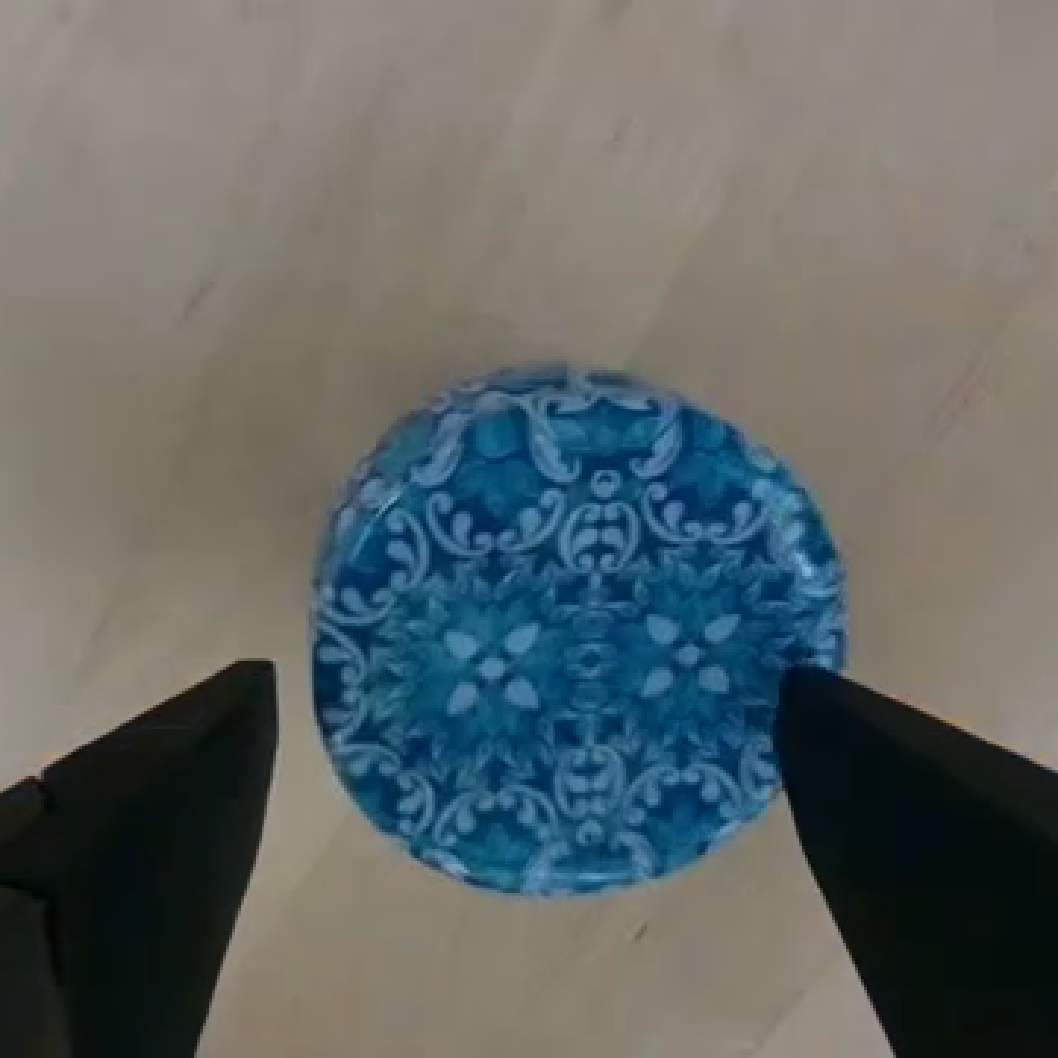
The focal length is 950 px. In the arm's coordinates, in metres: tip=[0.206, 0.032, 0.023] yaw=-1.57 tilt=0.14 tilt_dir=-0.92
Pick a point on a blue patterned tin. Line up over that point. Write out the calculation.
Blue patterned tin: at (577, 630)
Where the gripper would land: (523, 704)
Error right in the picture ≈ 0.005 m
Error up in the picture ≈ 0.010 m
Picture right, in the arm's axes = (cos(yaw), sin(yaw)) = (cos(-1.57), sin(-1.57)) = (0.001, -1.000)
Picture up, in the arm's axes = (-sin(yaw), cos(yaw)) = (1.000, 0.001)
Move = error right · picture right + error up · picture up = 0.005 · (0.001, -1.000) + 0.010 · (1.000, 0.001) = (0.010, -0.005) m
Target = tip + move = (0.206, 0.032) + (0.010, -0.005) = (0.216, 0.027) m
Distance to move = √(0.010² + (-0.005)²) = 0.011 m
Already lined up (within 0.02 m)? 0.011 < 0.02, so yes
